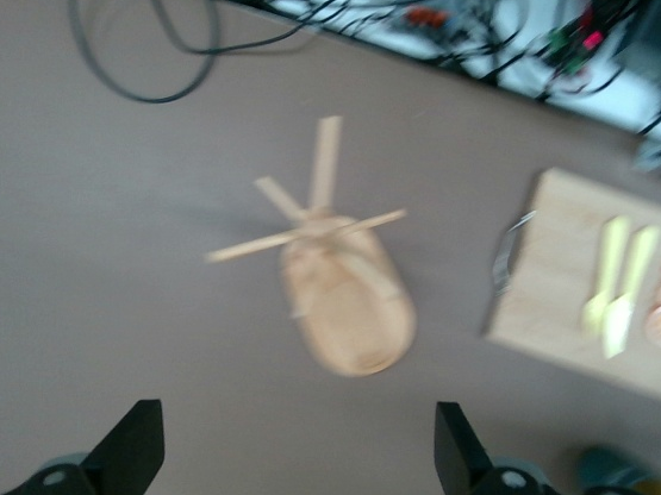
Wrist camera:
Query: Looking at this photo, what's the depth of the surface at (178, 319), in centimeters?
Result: 62.4
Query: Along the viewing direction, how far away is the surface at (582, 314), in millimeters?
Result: 608
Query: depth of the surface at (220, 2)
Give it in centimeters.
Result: 65.1
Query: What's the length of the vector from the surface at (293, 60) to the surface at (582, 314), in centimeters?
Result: 52.3
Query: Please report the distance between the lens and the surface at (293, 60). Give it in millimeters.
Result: 646
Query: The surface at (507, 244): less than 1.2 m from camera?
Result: yes
